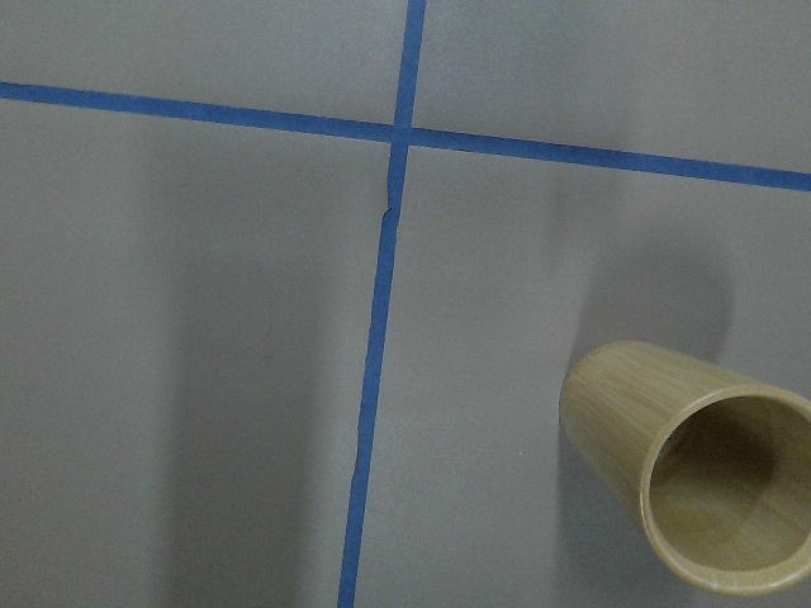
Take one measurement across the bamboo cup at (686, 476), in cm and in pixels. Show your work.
Physical span ≈ 8.0 cm
Edge pixels: (659, 556), (724, 370)
Apparent span = √((724 - 659)² + (556 - 370)²) = 197 px
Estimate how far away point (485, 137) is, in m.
0.339
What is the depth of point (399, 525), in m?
0.359
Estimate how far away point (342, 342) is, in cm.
35.0
